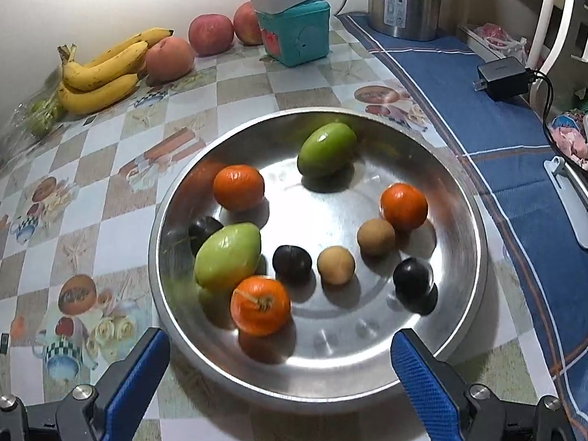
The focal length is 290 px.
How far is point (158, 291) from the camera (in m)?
0.18
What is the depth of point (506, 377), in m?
0.15
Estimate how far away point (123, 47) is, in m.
0.34
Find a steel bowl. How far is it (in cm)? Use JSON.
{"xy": [467, 285], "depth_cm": 16.0}
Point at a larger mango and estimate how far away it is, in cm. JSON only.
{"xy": [227, 257], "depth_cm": 18.6}
